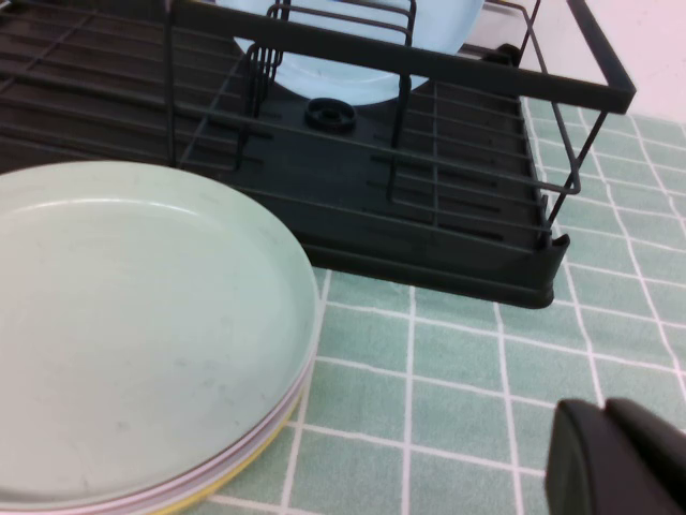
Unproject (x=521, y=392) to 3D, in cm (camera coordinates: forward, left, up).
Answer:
(32.1, -9.2, -6.3)

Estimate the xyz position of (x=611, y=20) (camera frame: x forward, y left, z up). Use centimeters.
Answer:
(57.5, -24.4, 21.5)

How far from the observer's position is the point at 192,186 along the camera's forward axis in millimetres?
343

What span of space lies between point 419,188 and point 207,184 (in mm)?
151

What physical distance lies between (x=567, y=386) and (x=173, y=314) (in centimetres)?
19.8

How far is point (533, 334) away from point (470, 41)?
0.353 m

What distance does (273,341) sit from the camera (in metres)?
0.288

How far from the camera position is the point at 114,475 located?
237 mm

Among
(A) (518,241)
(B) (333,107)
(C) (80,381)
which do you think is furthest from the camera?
(B) (333,107)

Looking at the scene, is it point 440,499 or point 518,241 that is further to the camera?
point 518,241

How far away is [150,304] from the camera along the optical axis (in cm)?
30.3

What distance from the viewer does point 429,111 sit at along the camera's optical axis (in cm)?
51.5

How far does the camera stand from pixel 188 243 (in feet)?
1.080

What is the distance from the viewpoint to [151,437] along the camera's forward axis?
0.829ft

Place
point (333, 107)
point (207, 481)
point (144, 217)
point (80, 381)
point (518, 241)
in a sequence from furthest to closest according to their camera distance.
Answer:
point (333, 107)
point (518, 241)
point (144, 217)
point (80, 381)
point (207, 481)

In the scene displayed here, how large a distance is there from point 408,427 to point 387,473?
0.086 feet

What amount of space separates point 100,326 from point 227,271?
2.52 inches

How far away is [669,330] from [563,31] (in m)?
0.327

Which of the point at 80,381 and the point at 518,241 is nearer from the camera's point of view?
the point at 80,381

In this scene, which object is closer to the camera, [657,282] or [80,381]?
[80,381]

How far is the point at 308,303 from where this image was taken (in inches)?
11.65

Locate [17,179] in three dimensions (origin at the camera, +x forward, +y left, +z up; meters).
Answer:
(0.327, 0.158, 0.043)

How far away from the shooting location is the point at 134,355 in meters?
0.281
